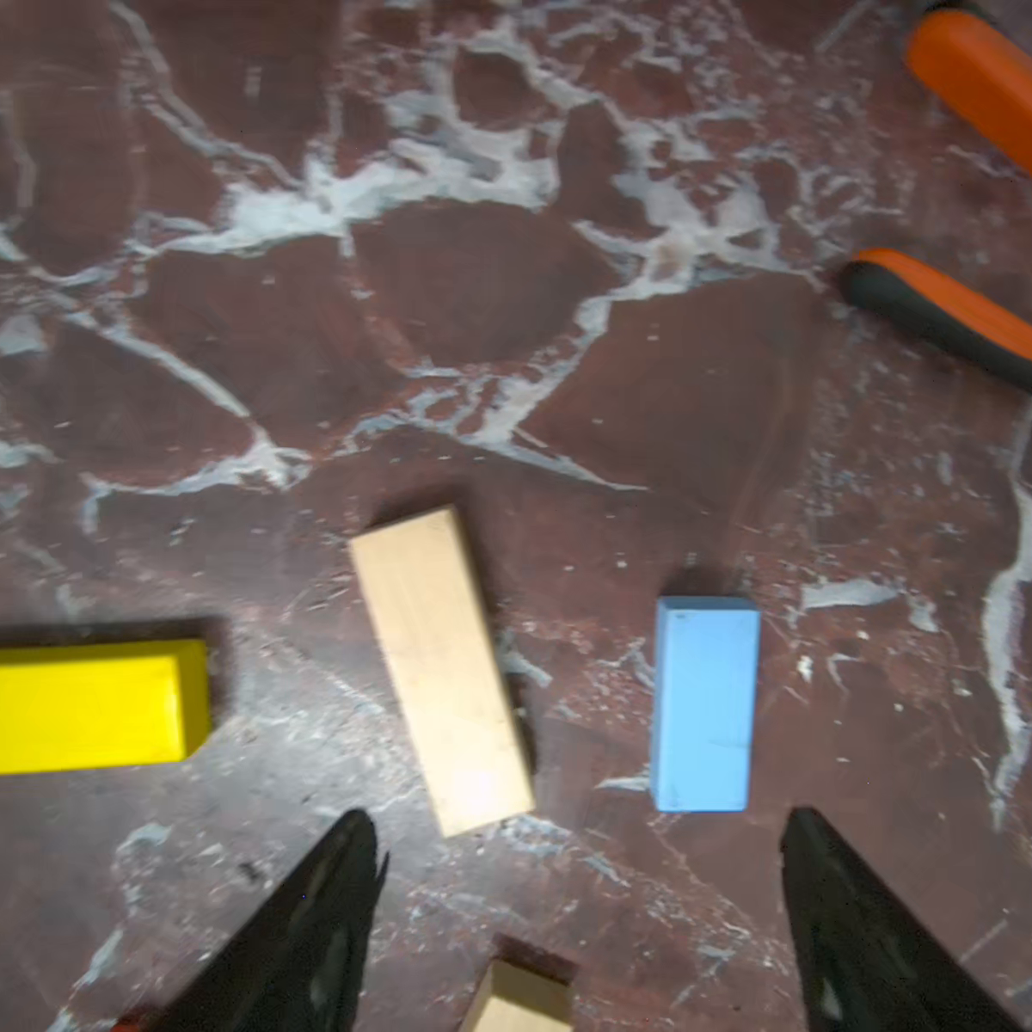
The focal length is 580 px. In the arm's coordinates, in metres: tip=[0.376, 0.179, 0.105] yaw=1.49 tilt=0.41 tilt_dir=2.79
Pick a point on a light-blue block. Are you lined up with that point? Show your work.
Light-blue block: at (705, 702)
Spot straight below the gripper: (548, 655)
Gap right in the image ≈ 0.047 m
Gap up in the image ≈ -0.010 m
Image right, in the arm's axes = (cos(yaw), sin(yaw)) = (cos(1.49), sin(1.49)) = (0.081, 0.997)
Image up, in the arm's axes = (-sin(yaw), cos(yaw)) = (-0.997, 0.081)
Move = gap right × image right + gap up × image up = 0.047 × (0.081, 0.997) + (-0.010) × (-0.997, 0.081) = (0.014, 0.046) m
Target = tip + move = (0.376, 0.179) + (0.014, 0.046) = (0.390, 0.225) m
Distance to move = √(0.014² + 0.046²) = 0.048 m
Lined up (within 0.02 m)? 0.048 ≥ 0.02, so no
